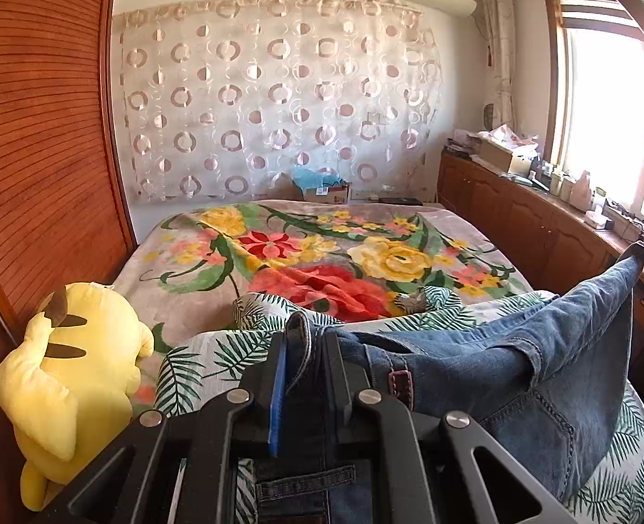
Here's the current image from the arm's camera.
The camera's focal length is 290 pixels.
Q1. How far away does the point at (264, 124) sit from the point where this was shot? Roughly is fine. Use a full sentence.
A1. The point at (264, 124) appears at a camera distance of 1.7 meters.

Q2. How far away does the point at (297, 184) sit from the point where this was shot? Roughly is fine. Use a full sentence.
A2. The point at (297, 184) appears at a camera distance of 1.8 meters.

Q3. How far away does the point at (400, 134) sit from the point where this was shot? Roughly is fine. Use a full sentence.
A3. The point at (400, 134) appears at a camera distance of 1.8 meters.

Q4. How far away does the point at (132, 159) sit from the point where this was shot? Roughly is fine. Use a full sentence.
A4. The point at (132, 159) appears at a camera distance of 1.5 meters.

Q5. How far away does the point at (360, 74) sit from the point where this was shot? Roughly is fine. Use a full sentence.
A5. The point at (360, 74) appears at a camera distance of 1.6 meters.

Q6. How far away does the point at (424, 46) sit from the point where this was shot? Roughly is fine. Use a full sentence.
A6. The point at (424, 46) appears at a camera distance of 1.5 meters.

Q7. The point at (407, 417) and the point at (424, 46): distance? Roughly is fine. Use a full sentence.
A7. Going straight from the point at (407, 417) to the point at (424, 46) covers 2.2 meters.

